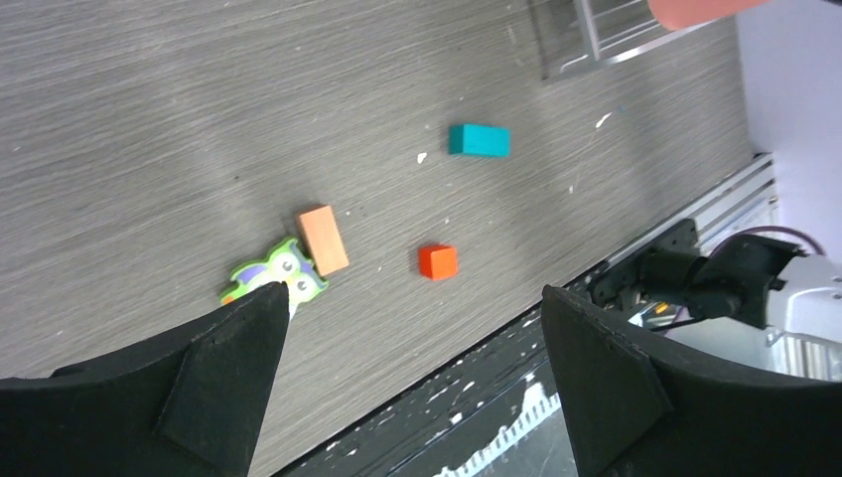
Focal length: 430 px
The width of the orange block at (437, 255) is 3.3 centimetres.
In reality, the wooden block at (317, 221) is 2.6 centimetres wide.
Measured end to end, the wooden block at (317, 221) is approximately 4.9 centimetres.
